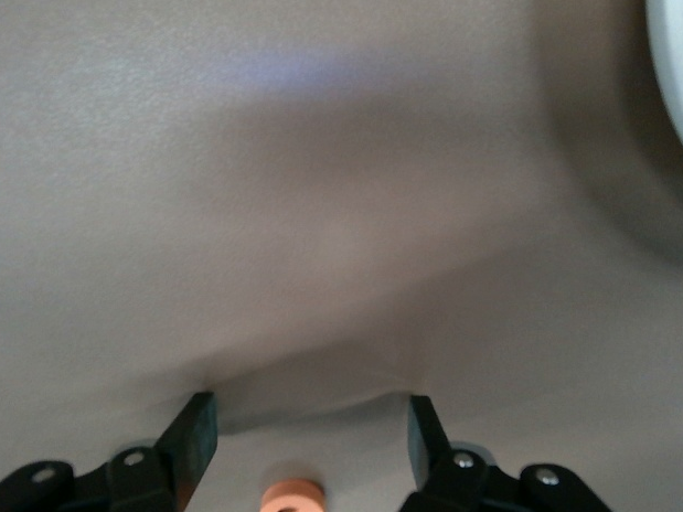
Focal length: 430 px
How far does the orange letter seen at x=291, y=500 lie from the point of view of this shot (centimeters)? 16.0 cm
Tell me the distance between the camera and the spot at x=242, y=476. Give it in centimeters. 16.3 cm
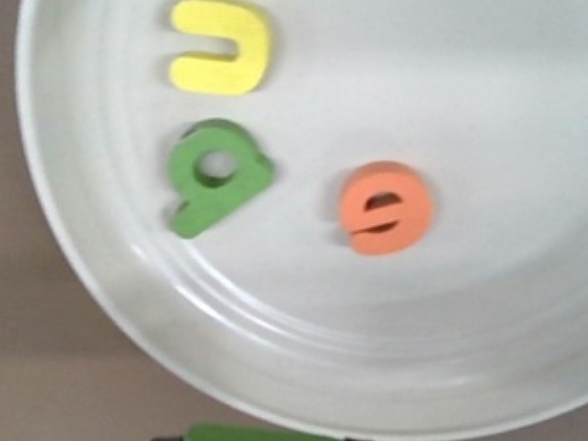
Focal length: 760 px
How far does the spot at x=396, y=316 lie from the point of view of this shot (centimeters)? 23.1 cm
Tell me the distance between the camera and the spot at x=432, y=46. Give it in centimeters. 19.5 cm
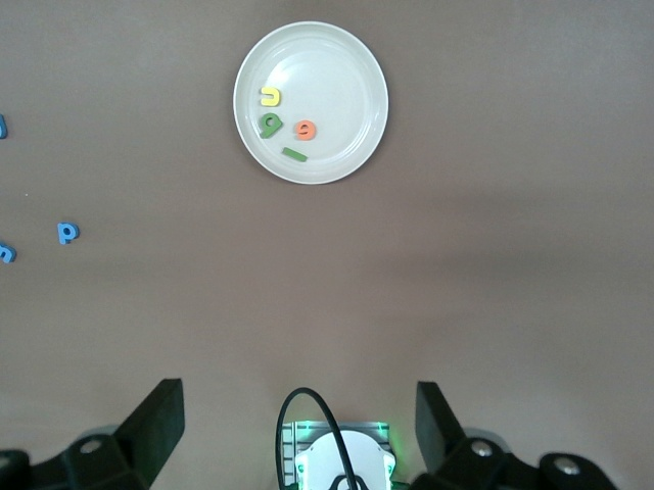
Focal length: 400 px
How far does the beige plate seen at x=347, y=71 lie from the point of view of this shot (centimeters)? 51.0 cm
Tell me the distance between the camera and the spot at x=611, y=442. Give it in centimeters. 72.6 cm
